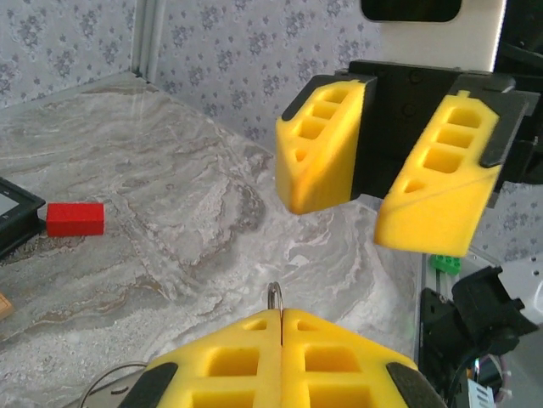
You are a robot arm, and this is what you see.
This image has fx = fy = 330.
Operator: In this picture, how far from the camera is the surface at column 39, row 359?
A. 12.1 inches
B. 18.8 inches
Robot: A
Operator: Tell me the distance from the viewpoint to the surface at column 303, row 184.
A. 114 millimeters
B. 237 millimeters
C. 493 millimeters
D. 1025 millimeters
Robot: A
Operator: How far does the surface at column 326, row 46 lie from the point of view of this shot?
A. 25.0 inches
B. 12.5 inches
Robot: A
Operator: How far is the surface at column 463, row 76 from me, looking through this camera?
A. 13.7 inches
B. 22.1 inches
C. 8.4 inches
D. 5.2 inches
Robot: D
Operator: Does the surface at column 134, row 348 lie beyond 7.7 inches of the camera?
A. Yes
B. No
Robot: A
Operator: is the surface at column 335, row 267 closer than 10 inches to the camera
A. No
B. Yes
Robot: A
